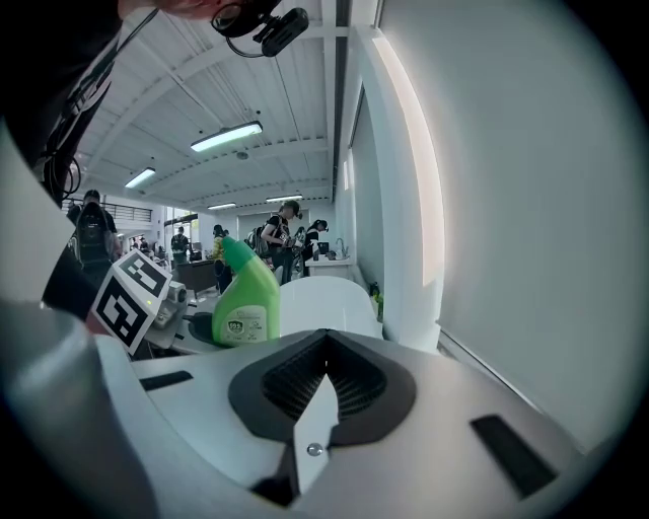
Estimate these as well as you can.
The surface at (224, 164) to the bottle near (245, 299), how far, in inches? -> 135.8
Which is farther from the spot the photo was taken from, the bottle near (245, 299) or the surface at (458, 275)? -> surface at (458, 275)
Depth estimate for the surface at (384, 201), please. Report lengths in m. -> 0.637
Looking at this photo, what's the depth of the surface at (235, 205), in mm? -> 3883
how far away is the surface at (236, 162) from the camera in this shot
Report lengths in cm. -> 239.9
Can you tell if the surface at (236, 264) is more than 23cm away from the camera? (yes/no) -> no
